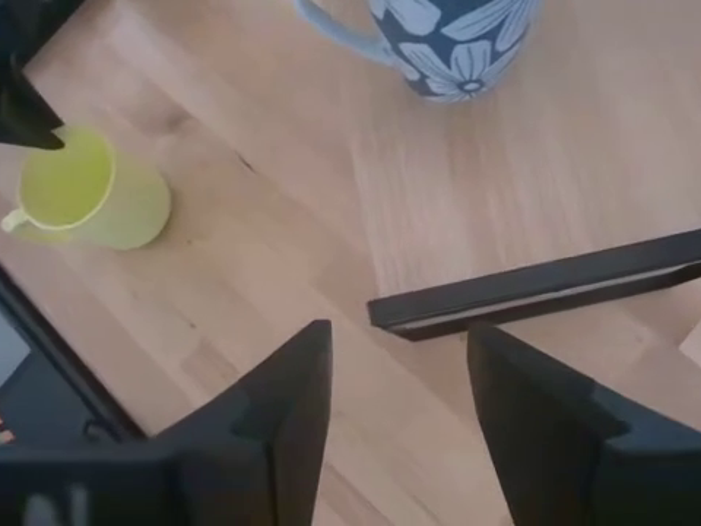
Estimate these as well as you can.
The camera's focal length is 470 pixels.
Is it the point at (527, 446) or the point at (63, 425) that's farther from the camera? The point at (63, 425).
I want to know how far the point at (526, 222) is from the point at (660, 127). [cm] No need to be exact. 8 cm.
Could you estimate how far the point at (130, 326) is from the camera (cm)? No need to be exact. 44 cm.
